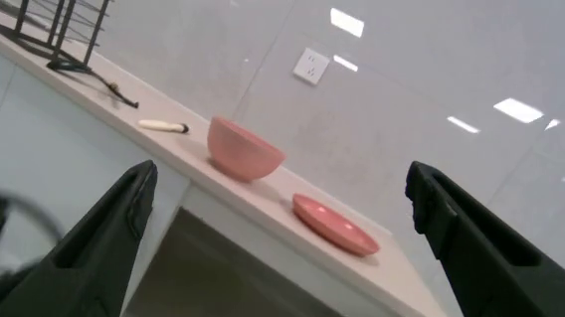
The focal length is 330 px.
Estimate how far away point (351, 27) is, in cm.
97.7
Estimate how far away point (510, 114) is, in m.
0.883
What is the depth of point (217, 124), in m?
0.520
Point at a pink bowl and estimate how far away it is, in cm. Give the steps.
Pixel: (246, 157)
Endpoints: (208, 136), (271, 172)
Size in pixels = sqrt((271 - 208)^2 + (172 - 136)^2) = 73 px
Physical size: about 11.9 cm
Distance = focal length * physical size / size in pixels = 330 * 11.9 / 73 = 53.8 cm
